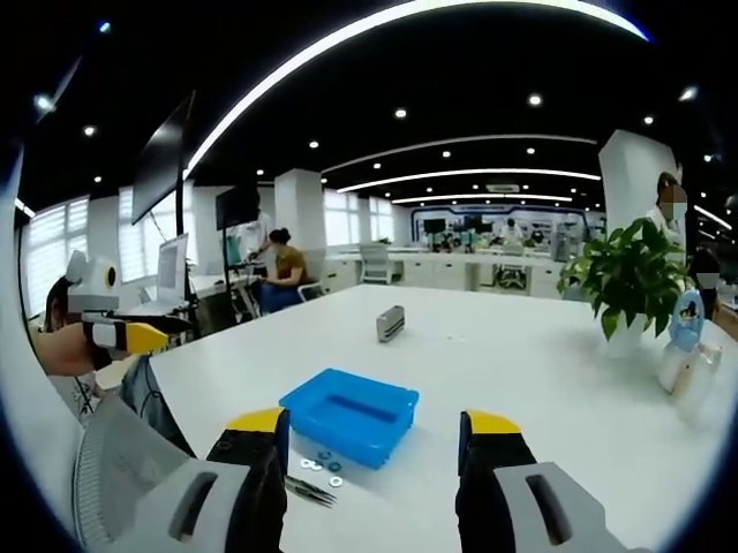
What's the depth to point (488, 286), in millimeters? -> 4422
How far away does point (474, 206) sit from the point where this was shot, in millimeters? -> 5249
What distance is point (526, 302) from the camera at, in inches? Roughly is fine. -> 34
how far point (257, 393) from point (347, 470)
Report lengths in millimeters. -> 247
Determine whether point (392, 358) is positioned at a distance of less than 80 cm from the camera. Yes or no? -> yes
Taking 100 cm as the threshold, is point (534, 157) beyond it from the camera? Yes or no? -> yes
